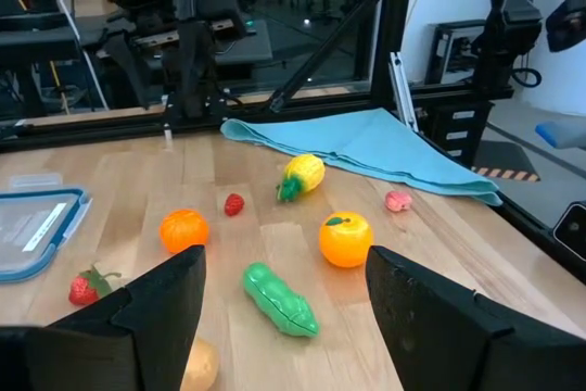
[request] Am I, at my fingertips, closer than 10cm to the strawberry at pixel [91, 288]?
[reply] no
